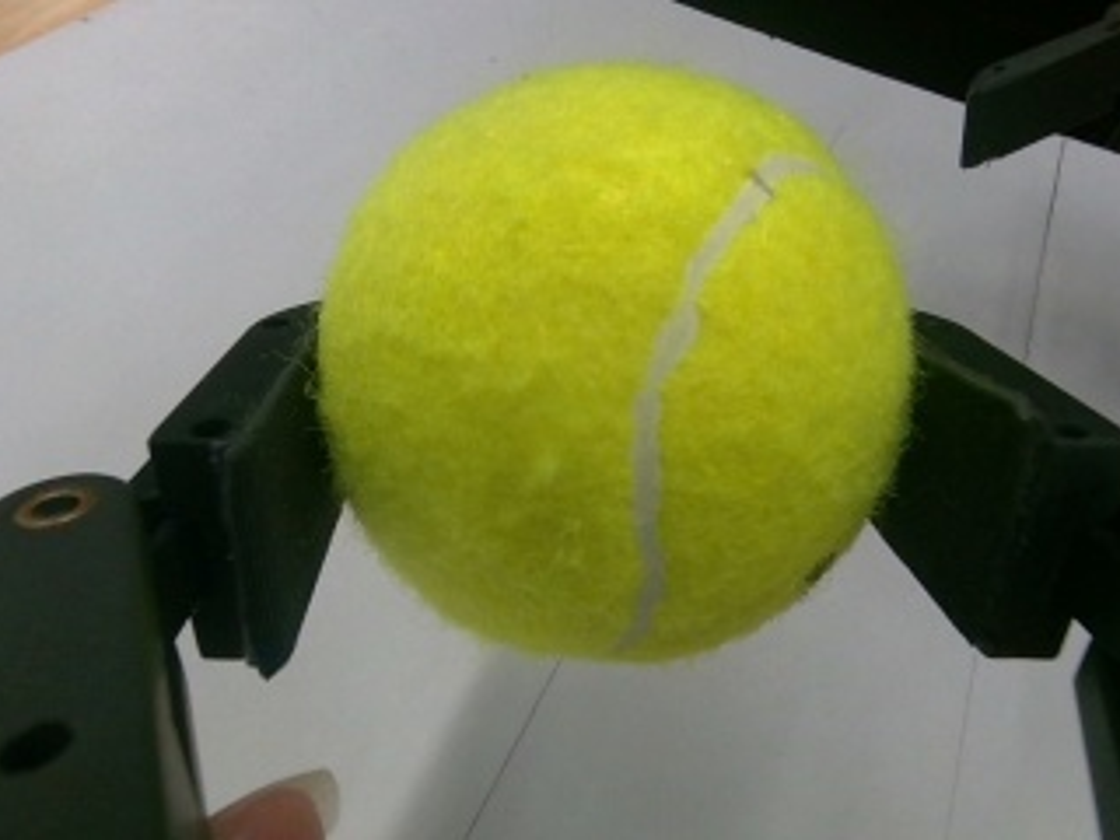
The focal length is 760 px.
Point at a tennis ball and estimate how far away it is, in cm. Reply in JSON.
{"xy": [614, 327], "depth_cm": 5.5}
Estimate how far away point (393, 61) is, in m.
0.33
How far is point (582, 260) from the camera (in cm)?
5.5
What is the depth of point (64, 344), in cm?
21.6
